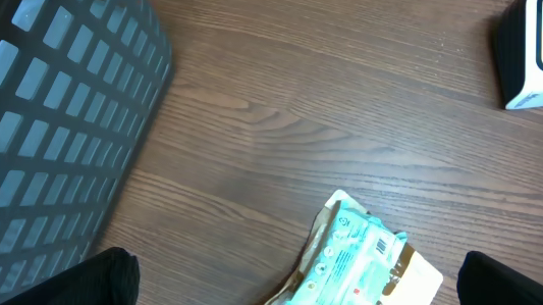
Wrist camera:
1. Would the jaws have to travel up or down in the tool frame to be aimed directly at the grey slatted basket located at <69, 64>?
Up.
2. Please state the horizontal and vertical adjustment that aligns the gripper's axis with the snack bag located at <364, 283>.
Right by 73mm / down by 195mm.
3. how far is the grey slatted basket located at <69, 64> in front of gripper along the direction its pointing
~163mm.
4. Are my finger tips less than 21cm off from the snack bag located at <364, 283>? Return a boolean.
False
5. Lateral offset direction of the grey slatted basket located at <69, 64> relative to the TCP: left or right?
Left.
